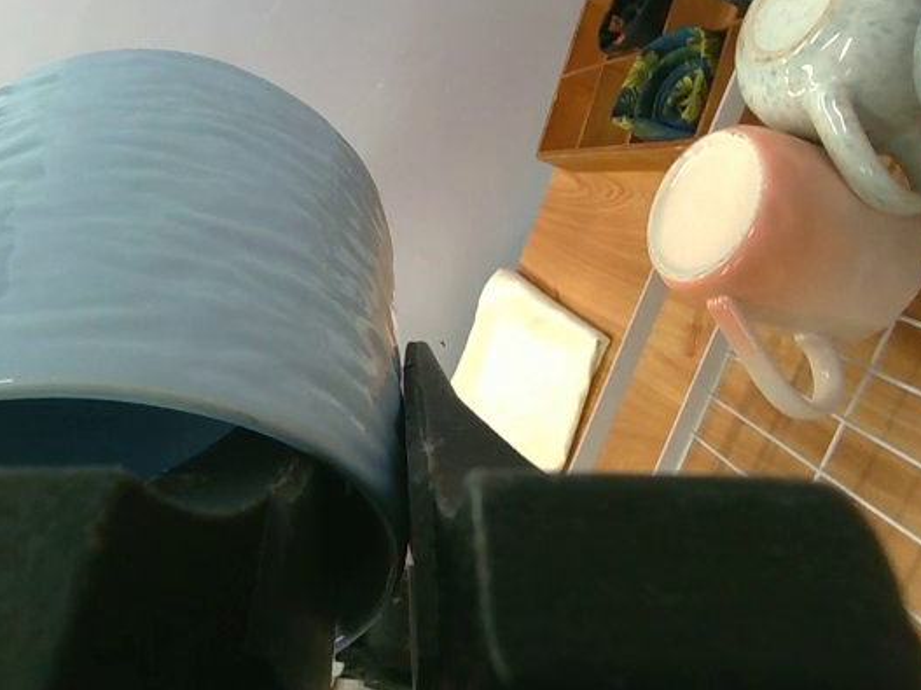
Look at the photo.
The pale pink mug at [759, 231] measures 8 cm across.
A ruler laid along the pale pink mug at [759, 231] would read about 11 cm.
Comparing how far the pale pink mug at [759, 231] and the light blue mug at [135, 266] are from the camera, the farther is the pale pink mug.
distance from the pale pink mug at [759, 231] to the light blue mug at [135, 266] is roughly 26 cm
